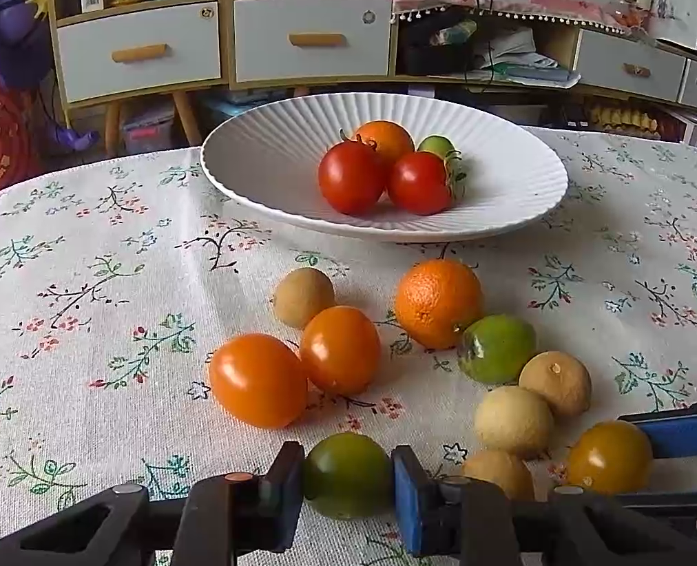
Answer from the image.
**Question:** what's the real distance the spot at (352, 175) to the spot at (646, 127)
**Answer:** ~158.0 centimeters.

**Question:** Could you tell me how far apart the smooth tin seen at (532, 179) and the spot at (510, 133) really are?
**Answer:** No smooth tin visible.

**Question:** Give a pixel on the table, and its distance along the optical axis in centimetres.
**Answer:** (16, 295), 23.3 centimeters

